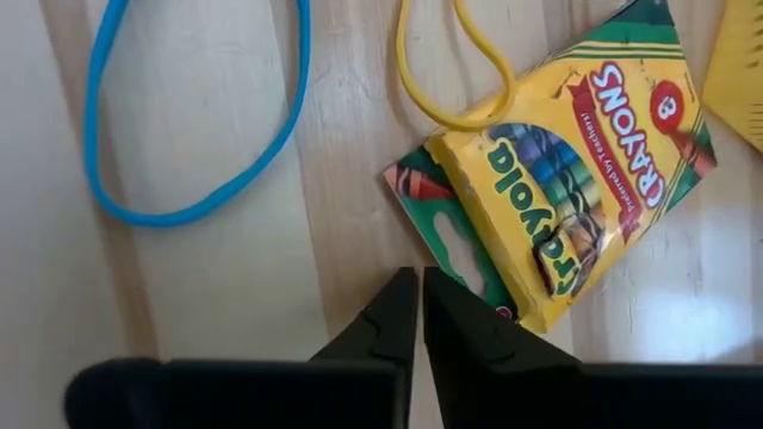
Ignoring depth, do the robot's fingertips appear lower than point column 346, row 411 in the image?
no
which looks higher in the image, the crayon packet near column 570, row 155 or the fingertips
the crayon packet near column 570, row 155
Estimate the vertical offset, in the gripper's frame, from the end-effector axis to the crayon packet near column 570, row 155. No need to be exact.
0.03 m up
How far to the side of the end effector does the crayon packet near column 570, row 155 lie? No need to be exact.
0.04 m right
